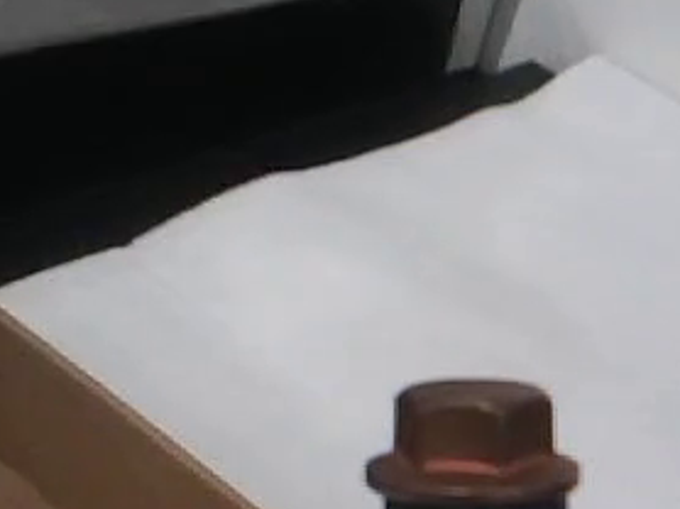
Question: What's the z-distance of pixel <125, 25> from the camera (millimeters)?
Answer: 480 millimeters.

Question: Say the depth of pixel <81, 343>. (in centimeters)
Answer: 39.8 centimeters.

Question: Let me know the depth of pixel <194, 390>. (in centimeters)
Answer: 39.3 centimeters.

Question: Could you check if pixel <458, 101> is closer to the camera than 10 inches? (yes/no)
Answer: No.

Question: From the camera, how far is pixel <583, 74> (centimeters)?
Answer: 67.5 centimeters.

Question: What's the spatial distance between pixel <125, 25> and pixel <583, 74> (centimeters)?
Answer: 29.2 centimeters.

